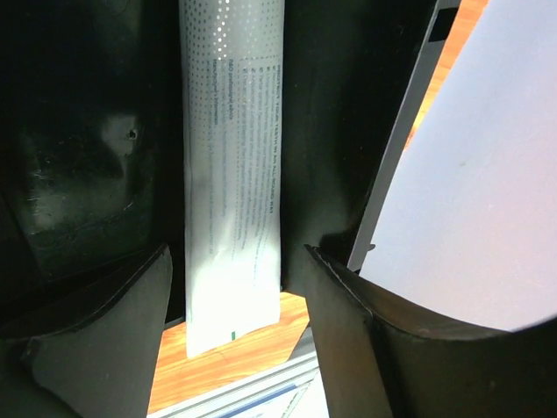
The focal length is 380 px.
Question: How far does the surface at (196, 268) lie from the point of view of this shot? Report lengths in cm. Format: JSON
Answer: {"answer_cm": 14.5}

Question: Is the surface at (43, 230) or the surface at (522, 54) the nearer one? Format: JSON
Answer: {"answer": "surface at (43, 230)"}

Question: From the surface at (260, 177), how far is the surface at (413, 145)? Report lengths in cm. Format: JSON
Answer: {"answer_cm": 22.5}

